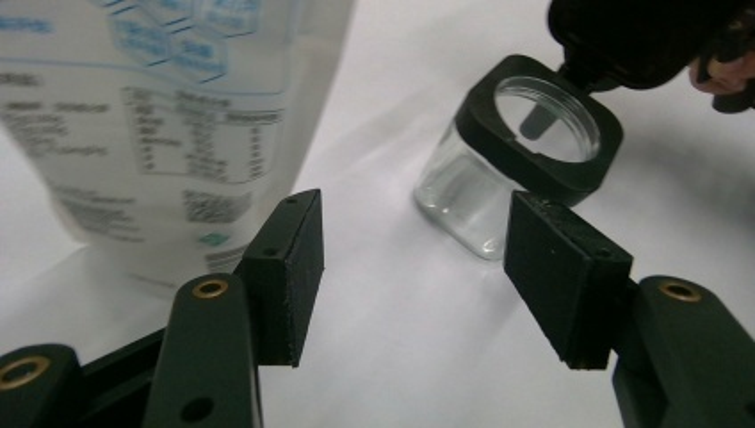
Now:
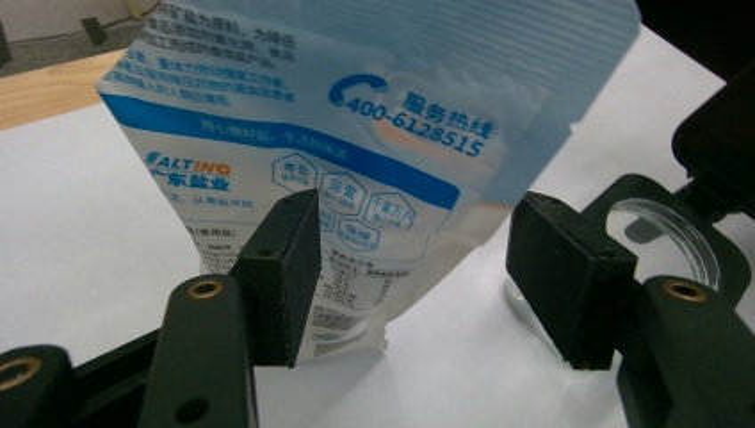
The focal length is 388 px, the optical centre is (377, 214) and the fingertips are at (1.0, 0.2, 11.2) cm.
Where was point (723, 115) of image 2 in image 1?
out of view
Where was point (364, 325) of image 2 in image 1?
[252, 213]
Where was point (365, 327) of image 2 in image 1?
[255, 216]
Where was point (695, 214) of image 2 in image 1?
[574, 87]
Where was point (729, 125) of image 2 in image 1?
out of view
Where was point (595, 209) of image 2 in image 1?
[483, 86]
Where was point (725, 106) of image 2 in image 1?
out of view
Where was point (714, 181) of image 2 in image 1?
[586, 53]
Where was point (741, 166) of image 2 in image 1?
[606, 33]
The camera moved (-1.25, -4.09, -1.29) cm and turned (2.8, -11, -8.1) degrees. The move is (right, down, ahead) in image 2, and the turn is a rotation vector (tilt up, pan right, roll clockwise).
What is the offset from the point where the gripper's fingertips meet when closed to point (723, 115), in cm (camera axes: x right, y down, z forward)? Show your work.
Same point in image 1: out of view, so can't triangulate
Depth ≈ 18.5 cm
Right of the camera ≈ 16.7 cm
Down from the camera ≈ -4.8 cm
From the fingertips = (right, down, depth) − fingertips = (16.7, -4.8, 18.5) − (1.0, 0.2, 11.2) = (15.7, -5.0, 7.3) cm
Between the fingers? no
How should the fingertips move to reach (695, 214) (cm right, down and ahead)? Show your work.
Same point in image 1: (574, 87)
Lens distortion: small
Without the rotation = (574, 87) rotated by (-2.8, 11, 8.1) degrees = (693, 130)
Shift in y = 130 − 214 = -84 px
Pixels from centre = 130 − 214 = -84 px
Depth = (focal length × move down − pixels from centre × move ahead) ÷ shift = (388 × (-4.09) − (-84) × (-1.29)) ÷ (-84) = (-1586.92 − 108.36) ÷ (-84) = -1695.28 ÷ (-84) = 20.2 cm
Right of the camera = (x − centre x) × depth ÷ focal length = (695 − 377) × 20.2 ÷ 388 = 16.6 cm
Down from the camera = (y − centre y) × depth ÷ focal length = (214 − 214) × 20.2 ÷ 388 = 0.0 cm
From the fingertips = (right, down, depth) − fingertips = (16.6, 0.0, 20.2) − (1.0, 0.2, 11.2) = (15.6, -0.2, 9.0) cm
Between the fingers? no
